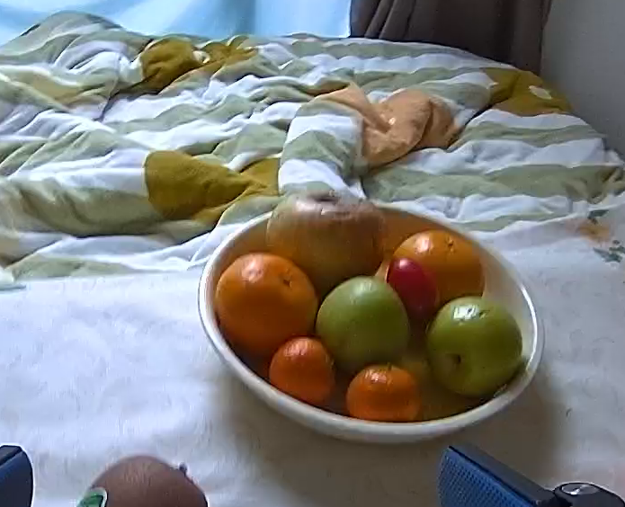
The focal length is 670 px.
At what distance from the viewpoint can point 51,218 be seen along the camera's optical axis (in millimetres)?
747

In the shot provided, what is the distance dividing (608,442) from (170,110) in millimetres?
868

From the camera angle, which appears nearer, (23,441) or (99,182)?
(23,441)

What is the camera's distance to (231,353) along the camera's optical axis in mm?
327

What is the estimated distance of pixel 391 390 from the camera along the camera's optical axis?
12.37 inches

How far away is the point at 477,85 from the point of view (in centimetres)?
113.2

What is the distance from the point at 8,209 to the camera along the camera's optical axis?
2.391 ft

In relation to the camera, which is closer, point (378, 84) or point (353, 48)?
point (378, 84)

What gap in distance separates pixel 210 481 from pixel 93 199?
0.535 meters

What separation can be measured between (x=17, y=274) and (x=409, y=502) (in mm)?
550

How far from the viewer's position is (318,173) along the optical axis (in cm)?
79.2

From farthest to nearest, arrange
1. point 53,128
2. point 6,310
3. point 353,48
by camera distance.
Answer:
point 353,48 > point 53,128 > point 6,310

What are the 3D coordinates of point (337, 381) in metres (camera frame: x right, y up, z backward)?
(0.013, -0.066, -0.341)

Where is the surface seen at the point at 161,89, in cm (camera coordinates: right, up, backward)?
(-25.7, 28.7, -112.1)

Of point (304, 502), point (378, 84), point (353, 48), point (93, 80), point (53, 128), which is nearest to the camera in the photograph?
point (304, 502)

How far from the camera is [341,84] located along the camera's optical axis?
1071mm

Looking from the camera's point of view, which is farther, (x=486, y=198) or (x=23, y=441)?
(x=486, y=198)

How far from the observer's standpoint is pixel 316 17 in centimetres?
159.4

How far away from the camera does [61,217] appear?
751 millimetres

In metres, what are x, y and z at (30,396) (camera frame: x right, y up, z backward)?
(-0.151, -0.076, -0.331)

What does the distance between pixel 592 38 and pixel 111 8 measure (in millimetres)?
1058

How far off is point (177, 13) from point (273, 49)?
415 millimetres
